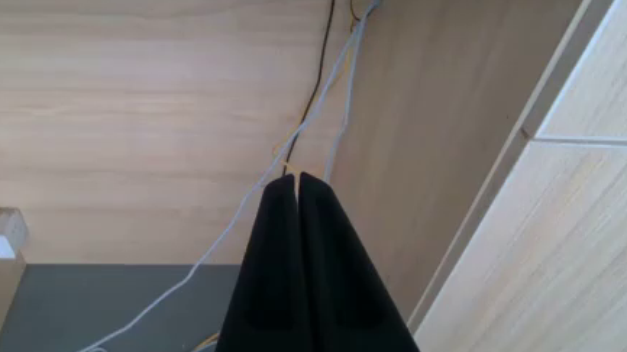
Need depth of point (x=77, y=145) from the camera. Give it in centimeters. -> 90.2 cm
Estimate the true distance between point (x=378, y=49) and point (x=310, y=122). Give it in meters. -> 0.227 m
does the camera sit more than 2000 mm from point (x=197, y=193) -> no
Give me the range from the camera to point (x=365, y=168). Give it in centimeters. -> 77.1 cm
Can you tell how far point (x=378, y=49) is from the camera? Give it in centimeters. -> 72.6 cm
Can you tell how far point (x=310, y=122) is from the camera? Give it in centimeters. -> 91.4 cm
